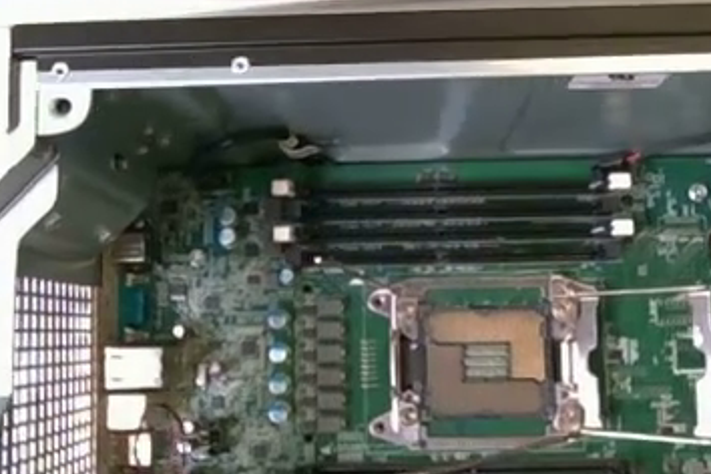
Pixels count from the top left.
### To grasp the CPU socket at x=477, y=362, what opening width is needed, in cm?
8.8

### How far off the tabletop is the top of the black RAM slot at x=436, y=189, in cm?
1.7

